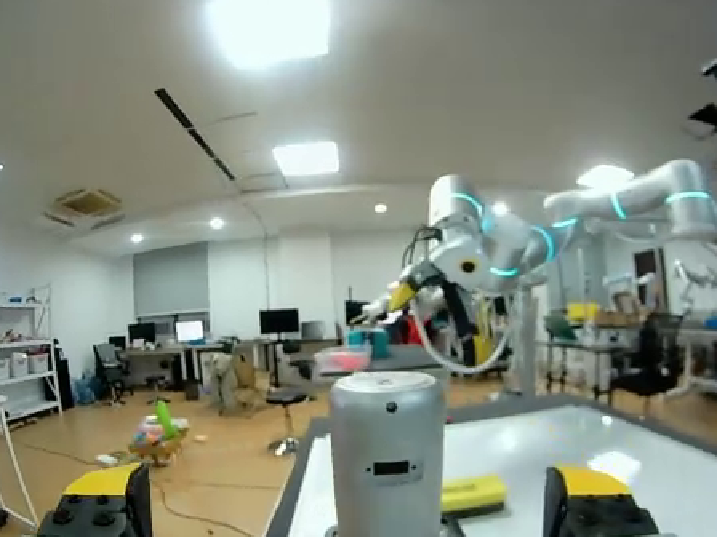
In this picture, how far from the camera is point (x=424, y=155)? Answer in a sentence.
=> In camera coordinates, point (x=424, y=155) has a depth of 342 cm.
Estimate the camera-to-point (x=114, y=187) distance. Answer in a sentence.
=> Point (x=114, y=187) sits 297 cm from the camera.
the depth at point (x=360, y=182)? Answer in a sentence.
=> The depth of point (x=360, y=182) is 405 cm.
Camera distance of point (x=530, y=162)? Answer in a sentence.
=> In camera coordinates, point (x=530, y=162) has a depth of 341 cm.
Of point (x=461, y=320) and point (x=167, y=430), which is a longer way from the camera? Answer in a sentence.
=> Out of point (x=461, y=320) and point (x=167, y=430), the one further from the camera is point (x=167, y=430).
